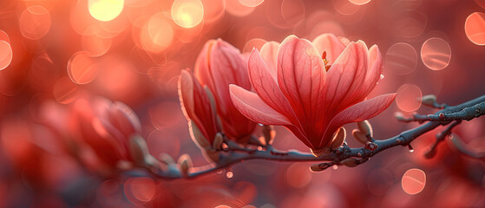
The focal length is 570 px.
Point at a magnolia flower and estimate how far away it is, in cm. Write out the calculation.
Position in the image: (313, 87)
Edge pixels: (232, 94), (393, 94)
Size in pixels = 393 - 232 = 161 px
Real size ≈ 10.1 cm
Distance from the camera = focal length * real size / size in pixels = 570 * 10.1 / 161 = 35.8 cm
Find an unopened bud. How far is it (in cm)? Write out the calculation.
Position in the image: (139, 150)
Edge pixels: (135, 135), (142, 165)
Size in pixels = sqrt((142 - 135)^2 + (165 - 135)^2) = 31 px
Real size ≈ 2.4 cm
Distance from the camera = focal length * real size / size in pixels = 570 * 2.4 / 31 = 44.1 cm
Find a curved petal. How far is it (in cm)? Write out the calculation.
Position in the image: (302, 79)
Edge pixels: (292, 35), (312, 131)
Size in pixels = sqrt((312 - 292)^2 + (131 - 35)^2) = 98 px
Real size ≈ 6.0 cm
Distance from the camera = focal length * real size / size in pixels = 570 * 6.0 / 98 = 34.9 cm
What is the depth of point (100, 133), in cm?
45.9
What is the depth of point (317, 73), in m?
0.346
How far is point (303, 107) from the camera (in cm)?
36.1
